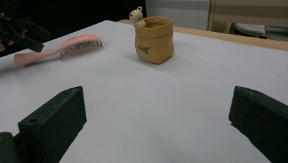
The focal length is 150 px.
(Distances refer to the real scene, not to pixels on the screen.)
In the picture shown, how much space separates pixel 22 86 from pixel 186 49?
375 millimetres

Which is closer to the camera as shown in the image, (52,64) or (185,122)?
(185,122)

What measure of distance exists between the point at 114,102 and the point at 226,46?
277 millimetres

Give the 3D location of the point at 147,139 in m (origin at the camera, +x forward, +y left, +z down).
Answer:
(0.178, -0.005, 0.070)

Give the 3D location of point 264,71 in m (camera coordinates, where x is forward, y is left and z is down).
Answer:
(0.248, -0.205, -0.017)

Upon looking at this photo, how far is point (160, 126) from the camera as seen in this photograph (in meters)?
0.19

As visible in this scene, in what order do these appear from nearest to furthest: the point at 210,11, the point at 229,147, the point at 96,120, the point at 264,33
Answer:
the point at 229,147
the point at 96,120
the point at 210,11
the point at 264,33

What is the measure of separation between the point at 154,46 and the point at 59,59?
0.28 m

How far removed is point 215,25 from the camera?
1.40 meters

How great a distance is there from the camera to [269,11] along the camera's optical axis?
42.24 inches

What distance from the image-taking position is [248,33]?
1577 mm

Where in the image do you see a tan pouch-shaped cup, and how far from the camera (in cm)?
(154, 40), 27.8 cm

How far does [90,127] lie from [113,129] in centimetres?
3.5

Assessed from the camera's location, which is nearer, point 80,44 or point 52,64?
point 52,64

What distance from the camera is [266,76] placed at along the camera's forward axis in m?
0.24

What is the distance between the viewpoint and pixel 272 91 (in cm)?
21.0

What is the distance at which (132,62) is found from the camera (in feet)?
1.09

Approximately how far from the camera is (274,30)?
1.59m
